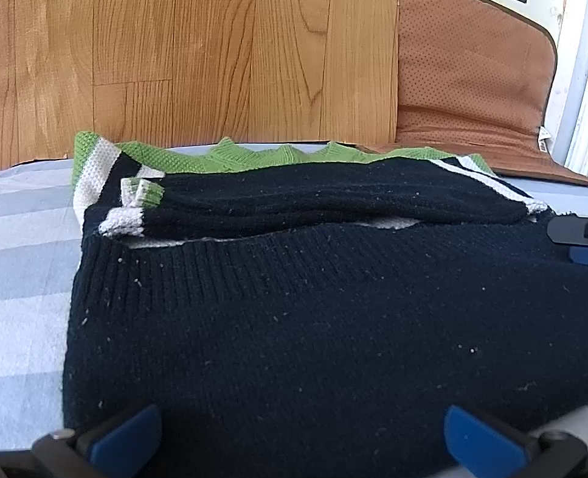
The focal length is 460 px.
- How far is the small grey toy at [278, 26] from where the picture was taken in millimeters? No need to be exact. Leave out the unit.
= Not found.
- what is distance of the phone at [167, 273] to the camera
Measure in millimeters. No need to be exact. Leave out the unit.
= Not found.
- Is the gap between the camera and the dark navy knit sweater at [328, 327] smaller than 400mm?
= Yes.
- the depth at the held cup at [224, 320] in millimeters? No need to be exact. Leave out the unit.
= No held cup visible.
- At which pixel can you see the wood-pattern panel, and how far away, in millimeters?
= [115, 5], 398mm
